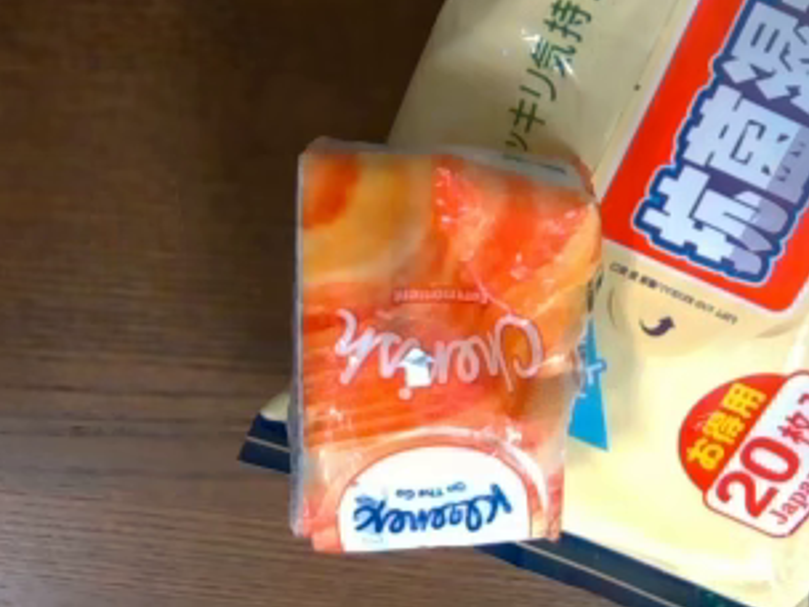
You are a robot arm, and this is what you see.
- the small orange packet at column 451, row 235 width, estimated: 5.2 cm
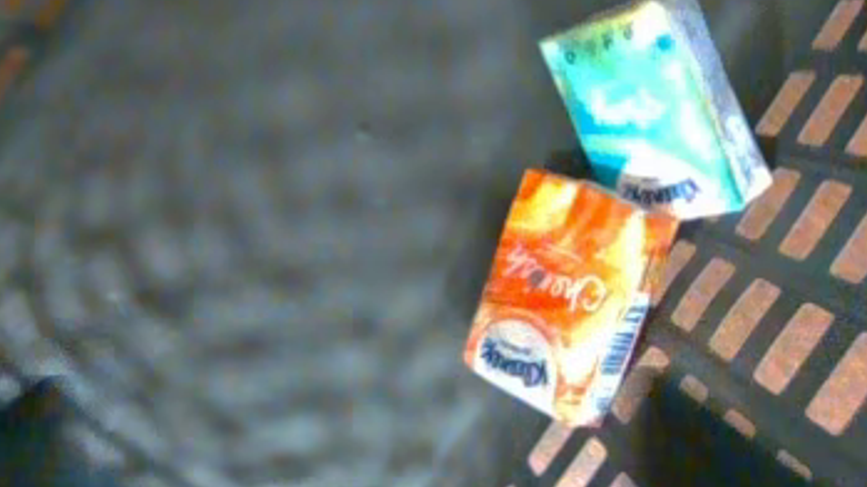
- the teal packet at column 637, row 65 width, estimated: 5.1 cm
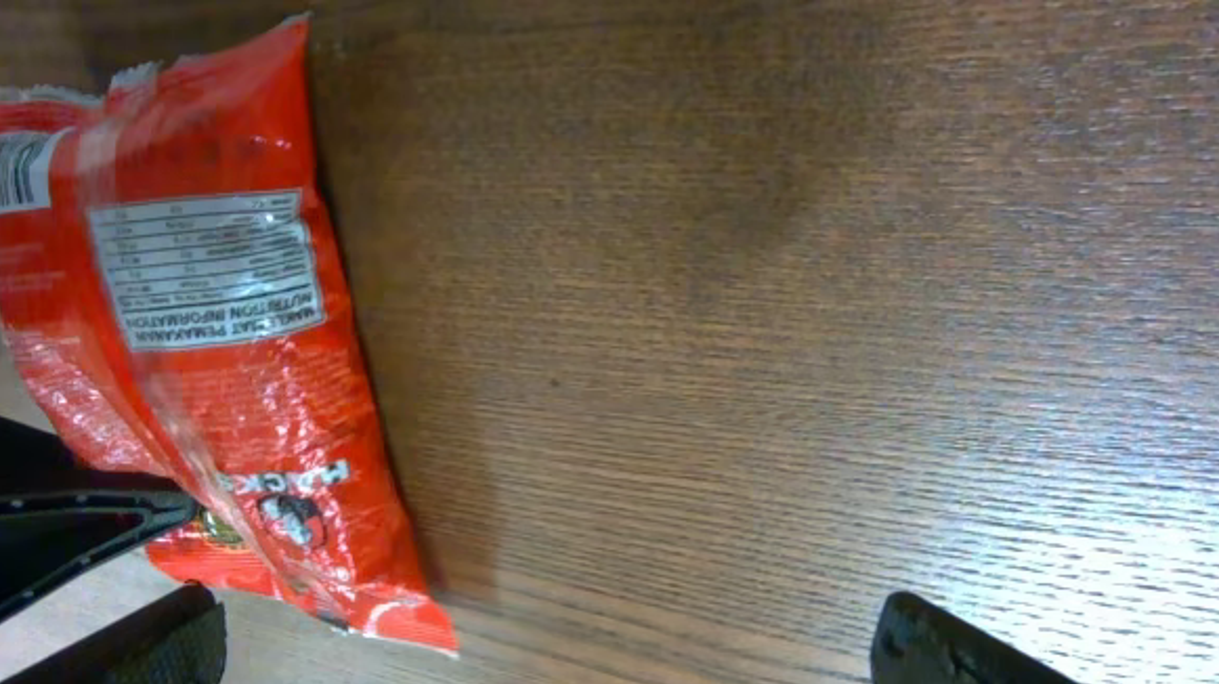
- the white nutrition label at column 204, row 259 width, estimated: 4.6 cm
